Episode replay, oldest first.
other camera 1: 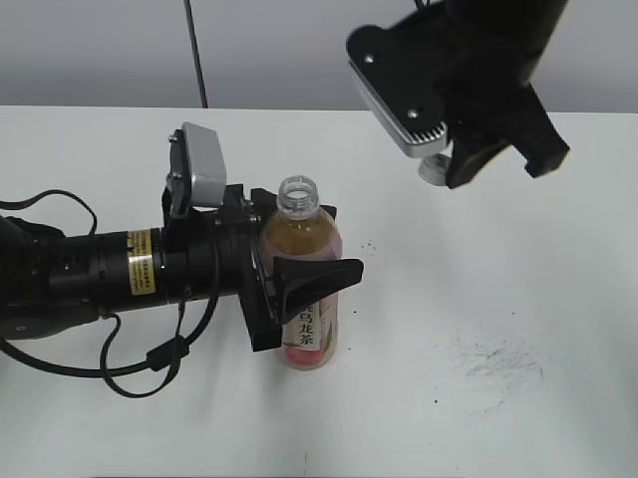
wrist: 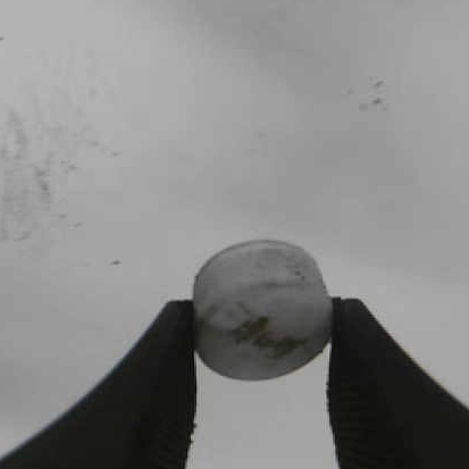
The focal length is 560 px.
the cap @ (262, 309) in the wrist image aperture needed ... 28 millimetres
